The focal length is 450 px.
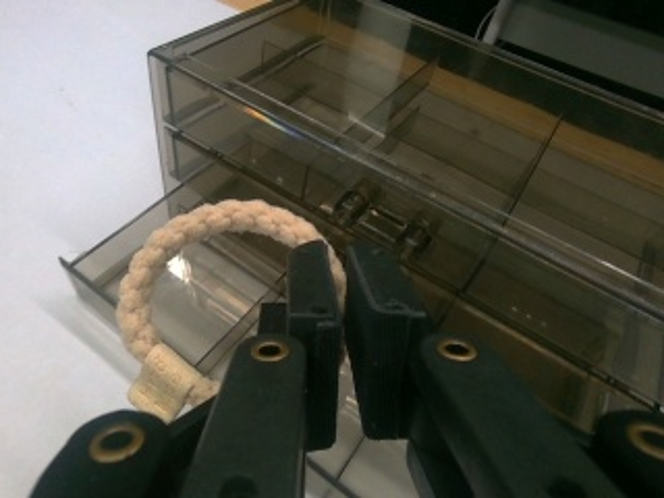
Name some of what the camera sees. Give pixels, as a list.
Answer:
- smoked clear drawer box (472,133)
- cream braided rope bracelet (191,229)

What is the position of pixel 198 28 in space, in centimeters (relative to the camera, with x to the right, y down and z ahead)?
(-12.7, -20.9, 41.4)

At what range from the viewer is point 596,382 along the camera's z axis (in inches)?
6.18

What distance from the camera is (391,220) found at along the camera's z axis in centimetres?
16.2

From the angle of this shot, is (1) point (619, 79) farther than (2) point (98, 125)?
Yes

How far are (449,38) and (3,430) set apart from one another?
0.274 m

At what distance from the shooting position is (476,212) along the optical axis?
14.7 centimetres

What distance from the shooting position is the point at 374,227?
0.163 m

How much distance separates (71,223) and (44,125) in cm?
9.8

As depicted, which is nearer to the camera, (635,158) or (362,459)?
(362,459)

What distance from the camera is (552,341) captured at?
158 millimetres

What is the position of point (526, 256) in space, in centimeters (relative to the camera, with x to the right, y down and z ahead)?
(5.8, 0.2, 14.3)

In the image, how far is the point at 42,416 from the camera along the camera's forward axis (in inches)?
6.87

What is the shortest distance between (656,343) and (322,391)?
0.116m

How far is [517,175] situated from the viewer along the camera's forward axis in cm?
25.8

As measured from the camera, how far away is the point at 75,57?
0.348 m

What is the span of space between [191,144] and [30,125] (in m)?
0.169

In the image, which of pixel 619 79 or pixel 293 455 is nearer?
pixel 293 455
